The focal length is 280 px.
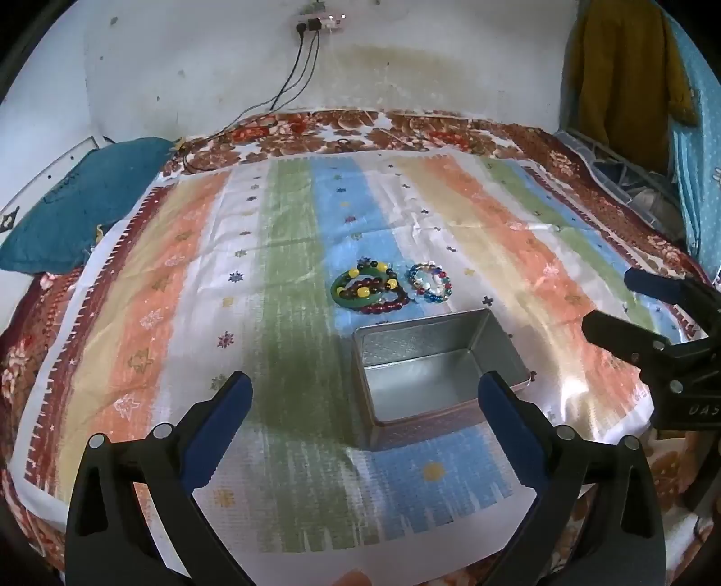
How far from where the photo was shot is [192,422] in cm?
6.8

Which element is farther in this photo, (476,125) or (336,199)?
(476,125)

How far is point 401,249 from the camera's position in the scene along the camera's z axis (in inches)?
16.65

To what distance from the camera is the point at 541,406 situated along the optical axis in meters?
0.238

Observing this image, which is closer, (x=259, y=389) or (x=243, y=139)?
(x=259, y=389)

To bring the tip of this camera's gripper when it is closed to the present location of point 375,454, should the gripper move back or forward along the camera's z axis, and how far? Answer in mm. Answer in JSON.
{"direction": "forward", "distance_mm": 87}

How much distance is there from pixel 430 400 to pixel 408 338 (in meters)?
0.068

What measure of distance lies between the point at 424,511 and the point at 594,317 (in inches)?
7.62

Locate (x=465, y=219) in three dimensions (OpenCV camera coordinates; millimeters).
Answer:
(191, -150, 490)

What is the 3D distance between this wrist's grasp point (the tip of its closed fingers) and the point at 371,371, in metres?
0.155

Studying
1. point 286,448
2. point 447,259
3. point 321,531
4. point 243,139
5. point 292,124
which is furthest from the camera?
point 292,124

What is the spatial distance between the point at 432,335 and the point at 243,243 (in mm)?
338

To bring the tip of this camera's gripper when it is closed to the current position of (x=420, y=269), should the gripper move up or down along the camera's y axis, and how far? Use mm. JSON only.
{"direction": "up", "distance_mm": 75}

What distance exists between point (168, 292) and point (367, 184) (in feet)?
1.482

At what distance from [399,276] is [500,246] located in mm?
211

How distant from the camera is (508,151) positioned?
0.831 m

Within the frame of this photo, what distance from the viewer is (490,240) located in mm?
450

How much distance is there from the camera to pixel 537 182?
0.727 meters

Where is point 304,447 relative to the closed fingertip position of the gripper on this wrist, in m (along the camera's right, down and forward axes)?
(-0.053, 0.097, 0.085)

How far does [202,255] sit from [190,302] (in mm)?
108

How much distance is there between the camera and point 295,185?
1.845 feet

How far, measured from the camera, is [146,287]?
0.342m

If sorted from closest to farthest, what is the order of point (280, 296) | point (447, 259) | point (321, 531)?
point (321, 531) → point (280, 296) → point (447, 259)

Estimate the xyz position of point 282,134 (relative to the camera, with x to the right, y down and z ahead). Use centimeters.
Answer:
(-28.1, -55.6, 79.3)

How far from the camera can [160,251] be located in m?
0.405

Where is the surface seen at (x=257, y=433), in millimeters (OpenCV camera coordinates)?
(-99, 124, 218)

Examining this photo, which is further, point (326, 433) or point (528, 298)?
point (528, 298)
